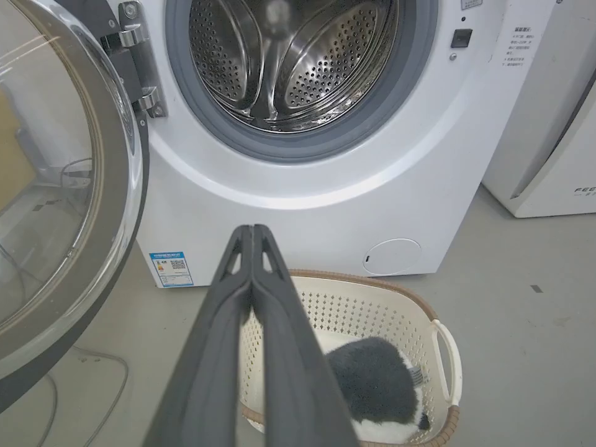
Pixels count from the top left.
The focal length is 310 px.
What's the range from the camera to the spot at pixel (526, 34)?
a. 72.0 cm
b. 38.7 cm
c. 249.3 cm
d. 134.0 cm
b.

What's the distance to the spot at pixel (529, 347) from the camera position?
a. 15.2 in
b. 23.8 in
b.

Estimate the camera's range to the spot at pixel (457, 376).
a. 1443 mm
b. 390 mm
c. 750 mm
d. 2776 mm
b.

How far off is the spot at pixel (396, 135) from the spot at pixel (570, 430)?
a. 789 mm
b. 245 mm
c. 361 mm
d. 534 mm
d.

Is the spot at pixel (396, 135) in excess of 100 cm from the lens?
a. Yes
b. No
b.

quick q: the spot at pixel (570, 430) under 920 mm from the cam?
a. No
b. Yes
b.

